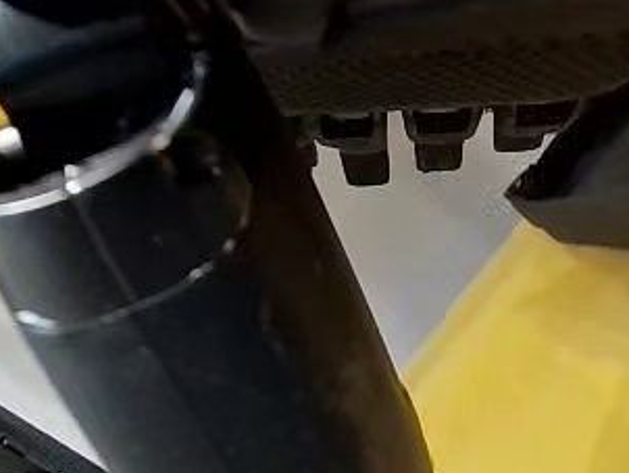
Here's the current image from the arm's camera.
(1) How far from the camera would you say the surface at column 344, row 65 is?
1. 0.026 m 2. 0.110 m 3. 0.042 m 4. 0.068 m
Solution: 4
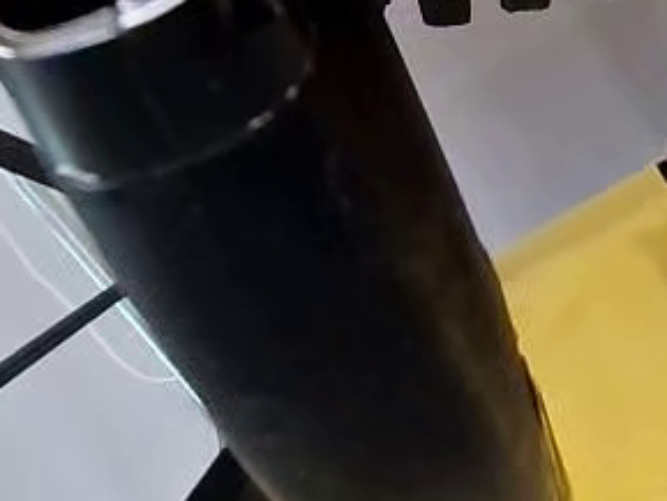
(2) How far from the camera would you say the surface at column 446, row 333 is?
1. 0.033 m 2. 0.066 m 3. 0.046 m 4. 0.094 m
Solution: 2
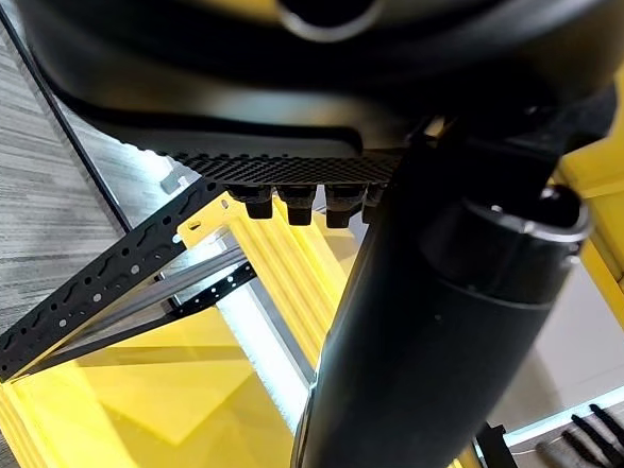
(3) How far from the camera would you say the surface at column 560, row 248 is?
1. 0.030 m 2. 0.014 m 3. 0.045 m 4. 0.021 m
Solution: 3
